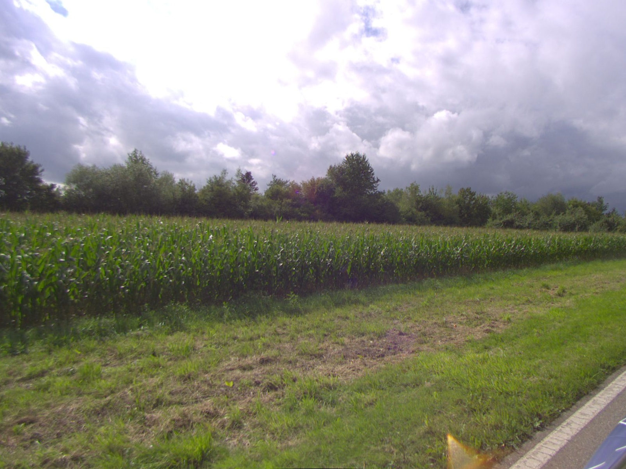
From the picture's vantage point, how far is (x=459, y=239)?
14.8 metres

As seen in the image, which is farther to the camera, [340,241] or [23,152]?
[23,152]

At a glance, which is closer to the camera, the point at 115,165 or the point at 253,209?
the point at 115,165

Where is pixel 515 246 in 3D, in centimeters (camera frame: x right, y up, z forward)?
(945, -54, 1799)

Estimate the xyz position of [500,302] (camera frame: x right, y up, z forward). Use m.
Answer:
(4.60, -1.60, 9.49)

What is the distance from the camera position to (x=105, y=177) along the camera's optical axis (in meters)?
52.2

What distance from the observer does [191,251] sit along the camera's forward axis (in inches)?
352

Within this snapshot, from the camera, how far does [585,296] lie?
974 centimetres

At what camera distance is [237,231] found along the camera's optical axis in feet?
33.4

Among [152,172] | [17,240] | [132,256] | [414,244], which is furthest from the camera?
[152,172]

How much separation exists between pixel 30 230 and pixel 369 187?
59.3 m

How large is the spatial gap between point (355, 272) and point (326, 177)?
56118 millimetres

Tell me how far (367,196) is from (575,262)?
41789mm

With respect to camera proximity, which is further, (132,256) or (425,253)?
(425,253)

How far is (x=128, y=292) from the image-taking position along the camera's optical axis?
24.4ft

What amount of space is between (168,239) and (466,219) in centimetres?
7799

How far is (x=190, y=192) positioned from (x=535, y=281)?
50.4 m

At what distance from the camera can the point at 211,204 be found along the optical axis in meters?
57.6

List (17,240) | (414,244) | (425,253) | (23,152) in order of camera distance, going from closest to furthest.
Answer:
(17,240) → (414,244) → (425,253) → (23,152)

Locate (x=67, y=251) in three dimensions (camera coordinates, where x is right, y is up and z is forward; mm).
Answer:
(-5156, -338, 8251)

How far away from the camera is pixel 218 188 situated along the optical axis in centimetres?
5812

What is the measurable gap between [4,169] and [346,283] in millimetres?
54374

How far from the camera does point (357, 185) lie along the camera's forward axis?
63702 mm
